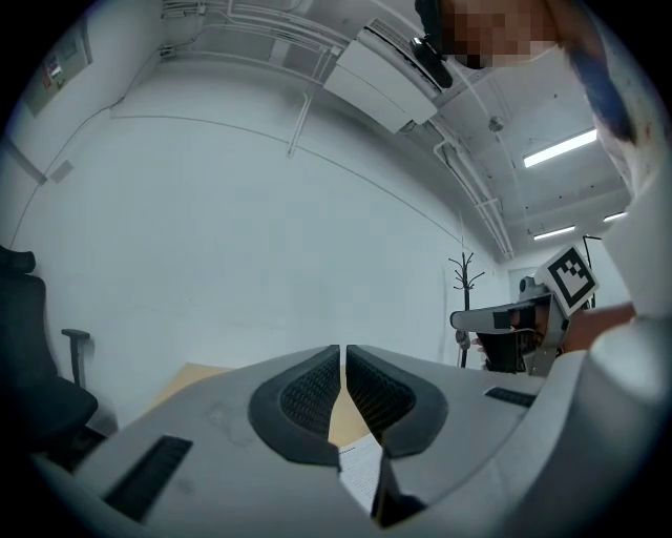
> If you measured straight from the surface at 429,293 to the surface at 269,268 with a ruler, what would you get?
55.3 inches
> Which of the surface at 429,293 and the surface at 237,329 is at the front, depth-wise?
Closer: the surface at 237,329
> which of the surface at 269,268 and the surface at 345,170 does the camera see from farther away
The surface at 345,170, I'd say.
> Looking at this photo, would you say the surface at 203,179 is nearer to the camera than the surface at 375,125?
yes
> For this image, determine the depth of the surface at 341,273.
Approximately 37.1 inches.
